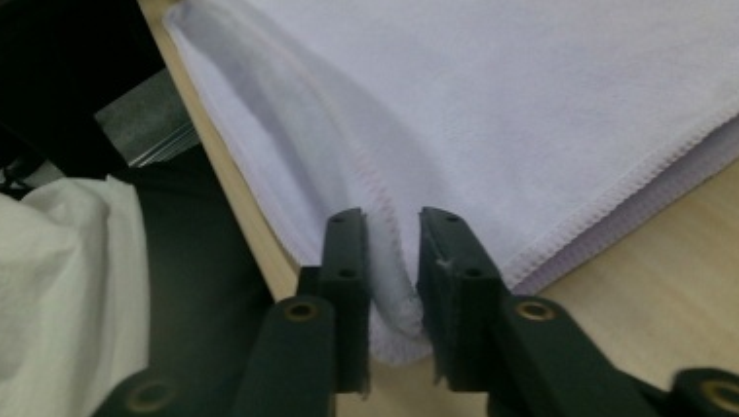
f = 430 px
[INFO] the surface at (675, 174) distance to camera: 14.6 centimetres.
[INFO] closer one (the surface at (322, 353), the surface at (611, 18)): The surface at (322, 353).
[INFO] nearer item, the surface at (145, 246) vs the surface at (215, 408): The surface at (215, 408).
